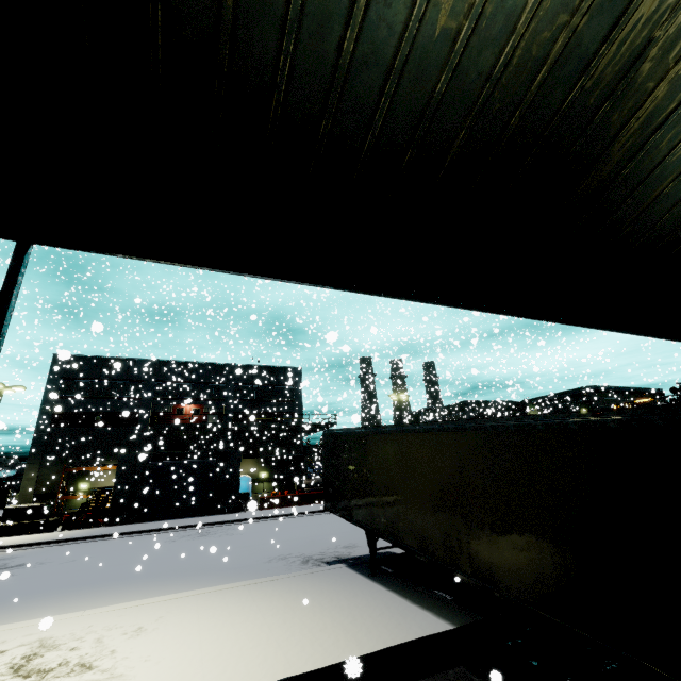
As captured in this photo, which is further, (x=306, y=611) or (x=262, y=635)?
(x=306, y=611)

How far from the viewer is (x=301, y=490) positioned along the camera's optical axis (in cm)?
3684

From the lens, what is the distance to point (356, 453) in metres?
10.6

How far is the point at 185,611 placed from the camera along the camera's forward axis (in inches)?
310

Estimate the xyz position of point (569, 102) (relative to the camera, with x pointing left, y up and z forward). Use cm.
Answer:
(-240, 249, 356)

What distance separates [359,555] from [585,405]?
234ft

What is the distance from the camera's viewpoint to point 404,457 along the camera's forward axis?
27.0 feet

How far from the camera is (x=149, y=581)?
11.3m

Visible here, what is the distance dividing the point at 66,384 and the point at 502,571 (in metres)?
39.9

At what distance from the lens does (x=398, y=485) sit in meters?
8.38

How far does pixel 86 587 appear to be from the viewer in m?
11.1

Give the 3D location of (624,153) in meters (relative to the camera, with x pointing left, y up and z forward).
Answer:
(-3.45, 2.27, 4.14)

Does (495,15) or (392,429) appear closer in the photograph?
(495,15)

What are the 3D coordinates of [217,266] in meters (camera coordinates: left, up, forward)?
(1.49, 0.90, 4.12)

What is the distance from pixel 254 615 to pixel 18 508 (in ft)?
83.9

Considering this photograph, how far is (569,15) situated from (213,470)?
1233 inches

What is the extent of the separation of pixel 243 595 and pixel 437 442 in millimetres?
6431

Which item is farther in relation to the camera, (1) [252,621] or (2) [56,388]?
(2) [56,388]

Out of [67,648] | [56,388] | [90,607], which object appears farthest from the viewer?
[56,388]

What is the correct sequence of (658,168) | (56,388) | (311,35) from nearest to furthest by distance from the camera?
(311,35) → (658,168) → (56,388)

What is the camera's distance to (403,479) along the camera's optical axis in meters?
8.20

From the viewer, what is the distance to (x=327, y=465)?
12.8m

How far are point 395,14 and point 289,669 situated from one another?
8219 millimetres
